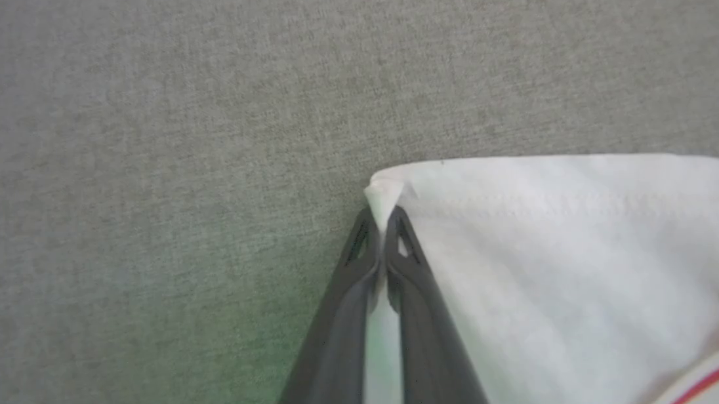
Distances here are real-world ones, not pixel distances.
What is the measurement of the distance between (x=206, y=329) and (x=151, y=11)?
10.1cm

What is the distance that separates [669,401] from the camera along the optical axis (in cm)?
8.6

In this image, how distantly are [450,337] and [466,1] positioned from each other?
95 millimetres

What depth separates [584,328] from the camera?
0.291 feet

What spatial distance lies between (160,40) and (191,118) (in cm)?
2.9

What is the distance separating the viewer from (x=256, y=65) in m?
0.097

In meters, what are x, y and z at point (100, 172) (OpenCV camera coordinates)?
(-0.078, -0.009, 0.097)

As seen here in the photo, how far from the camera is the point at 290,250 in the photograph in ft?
0.303

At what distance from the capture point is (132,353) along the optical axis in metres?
0.094

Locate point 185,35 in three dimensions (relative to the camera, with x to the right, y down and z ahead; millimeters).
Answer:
(-54, -53, 99)

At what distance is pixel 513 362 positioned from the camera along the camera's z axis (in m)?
0.088

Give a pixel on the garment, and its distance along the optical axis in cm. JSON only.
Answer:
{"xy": [576, 263], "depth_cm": 8.9}

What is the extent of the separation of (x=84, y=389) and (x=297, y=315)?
0.069 metres

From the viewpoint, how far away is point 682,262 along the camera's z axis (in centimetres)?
8.8

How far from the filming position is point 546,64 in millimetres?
92
